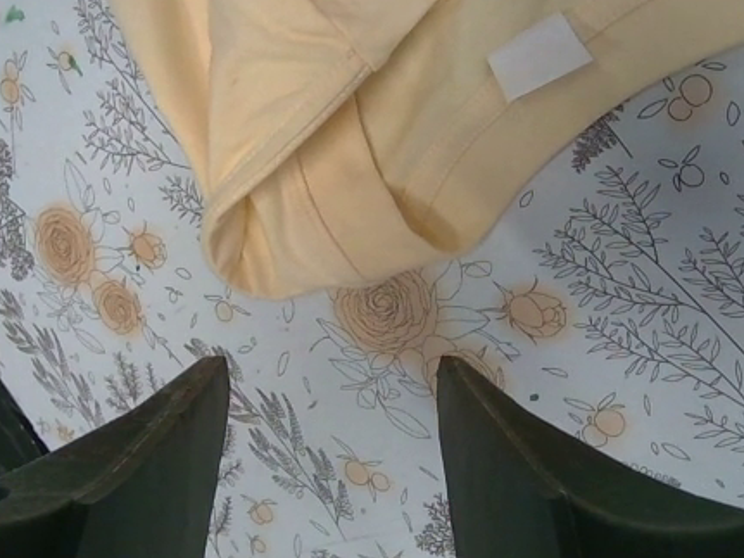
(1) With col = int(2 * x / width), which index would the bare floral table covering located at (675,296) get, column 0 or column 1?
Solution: column 1
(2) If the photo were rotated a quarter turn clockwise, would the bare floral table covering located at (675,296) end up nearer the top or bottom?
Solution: bottom
